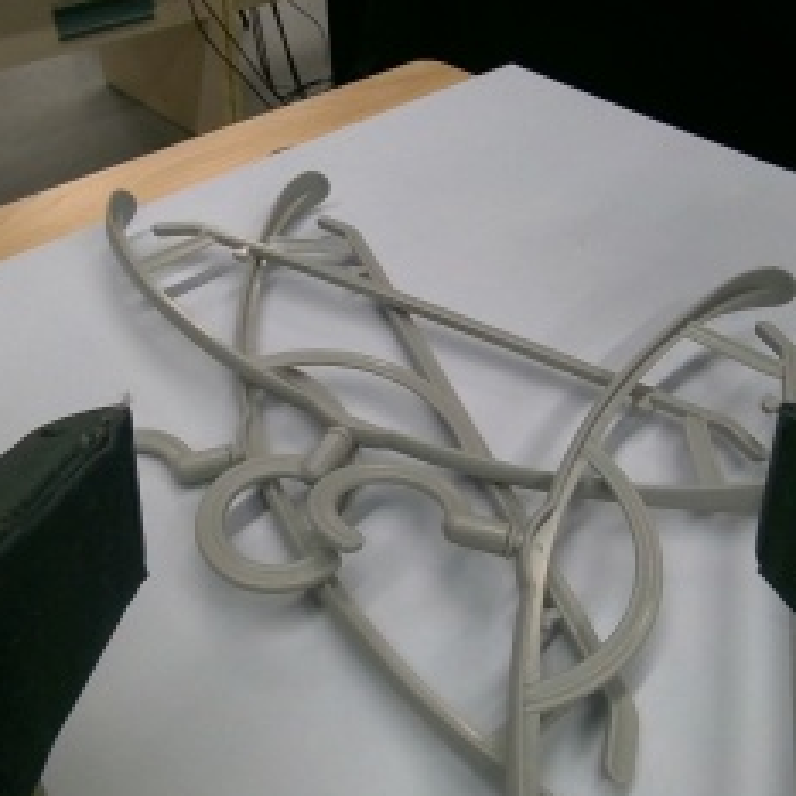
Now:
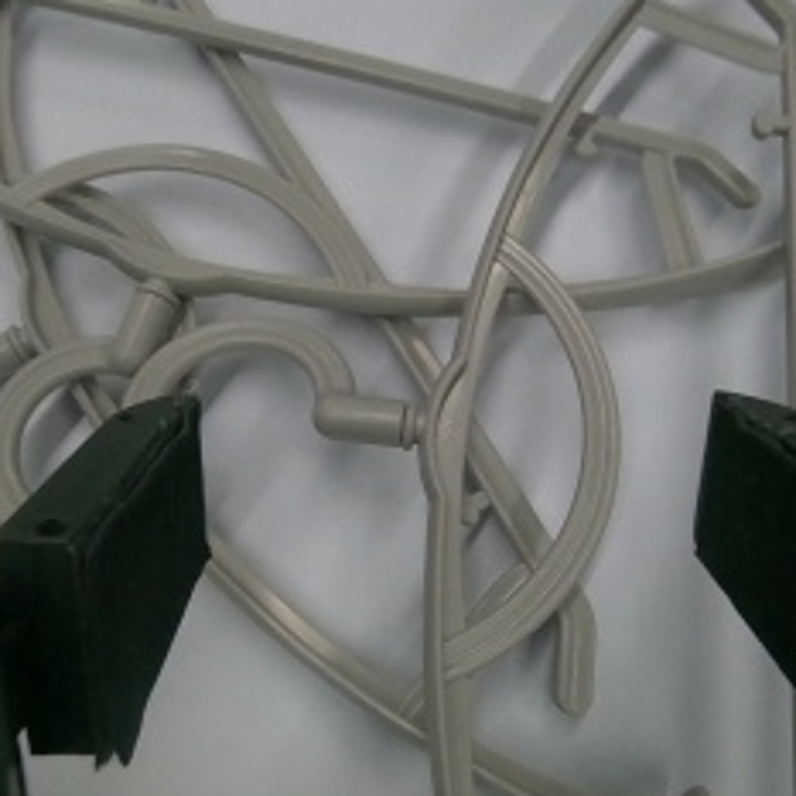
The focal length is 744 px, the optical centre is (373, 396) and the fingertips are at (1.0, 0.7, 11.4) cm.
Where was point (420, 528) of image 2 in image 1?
[510, 613]
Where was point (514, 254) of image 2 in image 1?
[593, 451]
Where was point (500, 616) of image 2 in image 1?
[567, 676]
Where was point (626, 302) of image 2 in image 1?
[673, 504]
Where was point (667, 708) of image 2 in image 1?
out of view
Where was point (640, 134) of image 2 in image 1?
[683, 403]
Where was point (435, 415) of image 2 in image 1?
[531, 534]
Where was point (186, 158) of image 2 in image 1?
[367, 362]
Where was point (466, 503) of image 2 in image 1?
[543, 614]
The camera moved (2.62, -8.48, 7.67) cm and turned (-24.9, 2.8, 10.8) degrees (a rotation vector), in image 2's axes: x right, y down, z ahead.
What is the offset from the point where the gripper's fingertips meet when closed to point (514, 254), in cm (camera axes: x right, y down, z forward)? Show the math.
Match in image 1: (593, 451)
Lens distortion: small
Corrected for the turn = (593, 451) rotated by (24.9, -2.8, -10.8) degrees = (544, 75)
Shift in y = 75 - 254 = -179 px
Pixels from centre = 75 - 396 = -321 px
Depth = (focal length * move down - pixels from centre * move ahead) / shift = (744 * (-8.48) - (-321) * 7.67) / (-179) = (-6309.12 - (-2462.07)) / (-179) = -3847.05 / (-179) = 21.5 cm
Right of the camera = (x - centre x) * depth / focal length = (514 - 373) * 21.5 / 744 = 4.1 cm
Down from the camera = (y - centre y) * depth / focal length = (254 - 396) * 21.5 / 744 = -4.1 cm
Offset = (right, down, depth) - fingertips = (4.1, -4.1, 21.5) - (1.0, 0.7, 11.4) = (3.1, -4.8, 10.1) cm
If I closed now, would that point be between the fingertips? no
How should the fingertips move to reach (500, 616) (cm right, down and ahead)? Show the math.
Match in image 1: (567, 676)
Lens distortion: small
Corrected for the turn = (567, 676) rotated by (24.9, -2.8, -10.8) degrees = (535, 306)
Shift in y = 306 - 616 = -310 px
Pixels from centre = 306 - 396 = -90 px
Depth = (focal length * move down - pixels from centre * move ahead) / shift = (744 * (-8.48) - (-90) * 7.67) / (-310) = (-6309.12 - (-690.3)) / (-310) = -5618.82 / (-310) = 18.1 cm
Right of the camera = (x - centre x) * depth / focal length = (500 - 373) * 18.1 / 744 = 3.1 cm
Down from the camera = (y - centre y) * depth / focal length = (616 - 396) * 18.1 / 744 = 5.4 cm
Offset = (right, down, depth) - fingertips = (3.1, 5.4, 18.1) - (1.0, 0.7, 11.4) = (2.1, 4.7, 6.7) cm
If I closed now, would that point be between the fingertips? no
